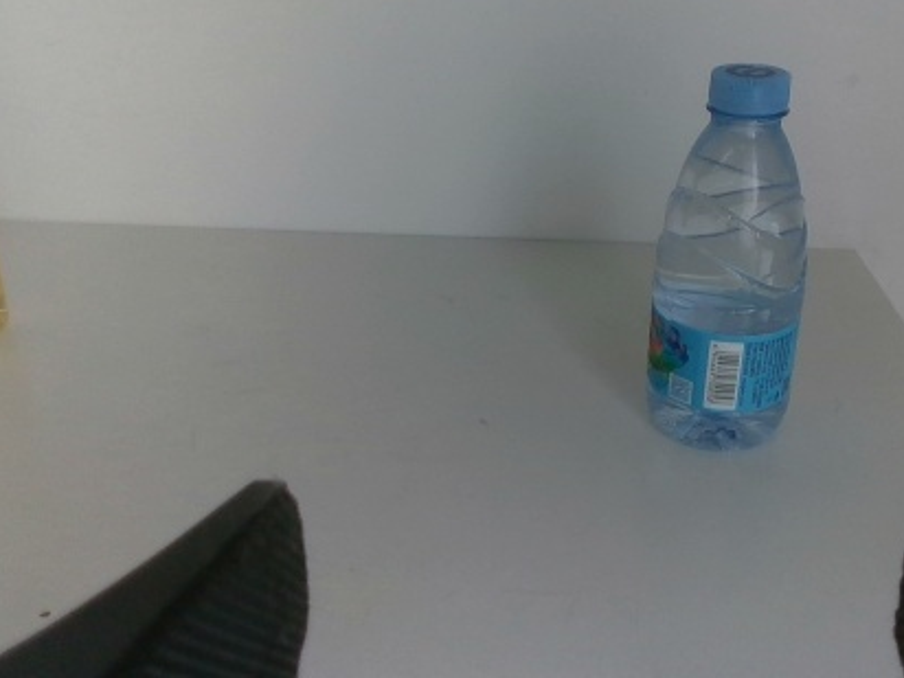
1. If the gripper ignored the item closer to the image's bottom edge, which of the blue cap at <749, 86> or the bottle at <729, 251> would it pick?
the blue cap
2. If this photo were printed on thin paper and viewed from the front, which side would the bottle at <729, 251> be on, left or right?
right
3. Would pushing the blue cap at <749, 86> toward the gripper mean moving it rightward in the camera's view?
no
